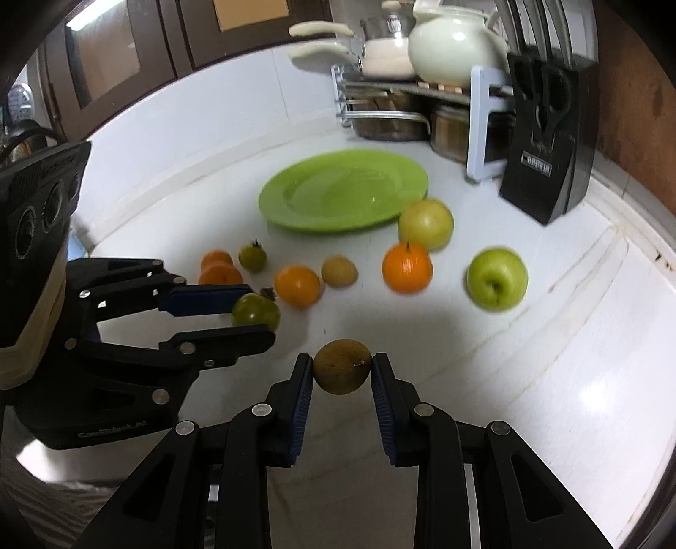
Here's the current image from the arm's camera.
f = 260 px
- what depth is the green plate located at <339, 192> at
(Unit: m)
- 0.324 m from the camera.
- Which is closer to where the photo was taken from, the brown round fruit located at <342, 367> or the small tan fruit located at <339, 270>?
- the brown round fruit
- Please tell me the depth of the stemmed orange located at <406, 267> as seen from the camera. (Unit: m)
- It's roughly 0.189 m from the lens.
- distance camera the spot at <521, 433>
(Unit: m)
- Looks like 0.121 m.
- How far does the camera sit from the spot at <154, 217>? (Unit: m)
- About 0.418 m.
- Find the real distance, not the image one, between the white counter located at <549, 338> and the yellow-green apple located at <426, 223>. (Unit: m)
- approx 0.143 m
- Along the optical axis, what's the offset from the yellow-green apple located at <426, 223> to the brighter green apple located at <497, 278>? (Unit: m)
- I'd say -0.048 m.
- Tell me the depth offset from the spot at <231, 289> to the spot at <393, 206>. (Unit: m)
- That's about 0.121 m.
